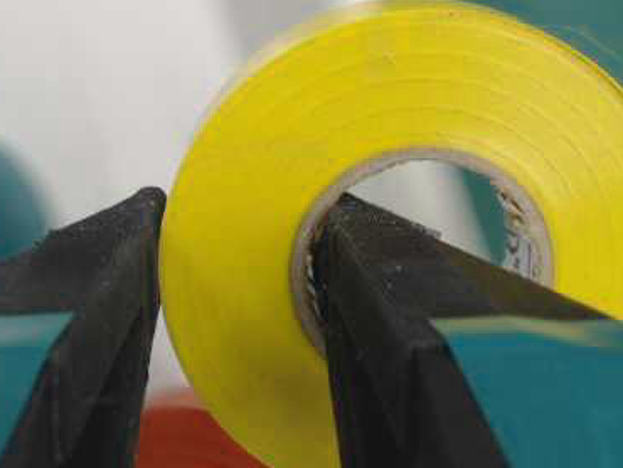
Going by depth from the camera, is the spot at (0, 241) the nearer one relative to the spot at (398, 332)?
A) No
B) Yes
A
Estimate depth: the spot at (239, 10).
A) 24.9 cm
B) 12.6 cm
C) 49.2 cm
A
Is the spot at (191, 19) in front of the spot at (359, 123), as seen from the camera?
A) Yes
B) No
B
Under 6 cm from the camera, the spot at (293, 150)?
A) No
B) Yes
A
If you stretched a string from the spot at (398, 332) straight to the spot at (0, 241), how long would it be?
A) 17.0 cm
B) 24.5 cm
A
Estimate the distance between the camera and the spot at (399, 145).
A) 13.4 cm
B) 25.6 cm
A
